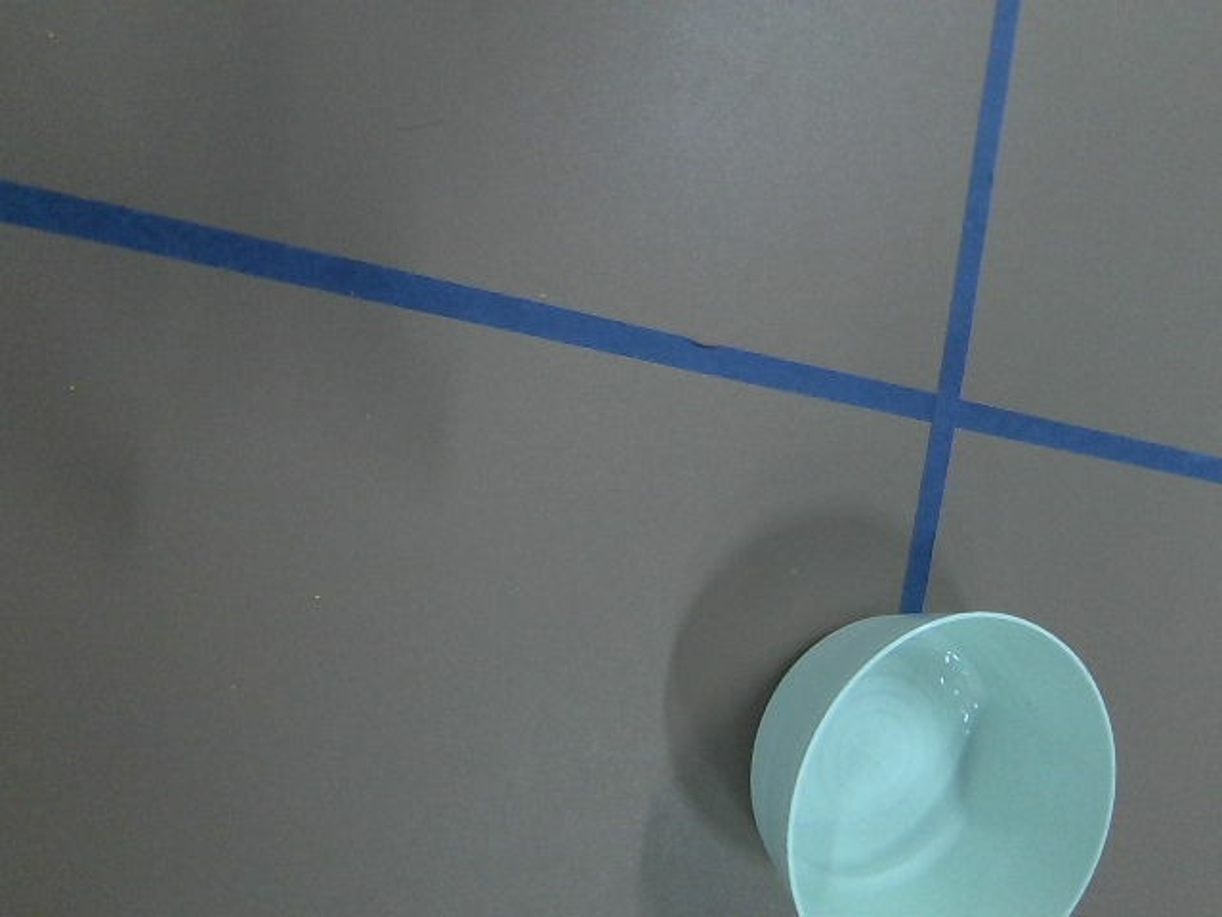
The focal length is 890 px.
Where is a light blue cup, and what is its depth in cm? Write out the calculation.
Pixel: (936, 755)
Edges: (753, 764), (1114, 764)
Size in pixels = 1114 - 753 = 361 px
Real size ~ 11.6 cm
Depth = focal length * real size / size in pixels = 890 * 11.6 / 361 = 28.6 cm
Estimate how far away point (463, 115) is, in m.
0.245
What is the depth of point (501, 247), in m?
0.250
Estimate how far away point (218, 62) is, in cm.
22.4
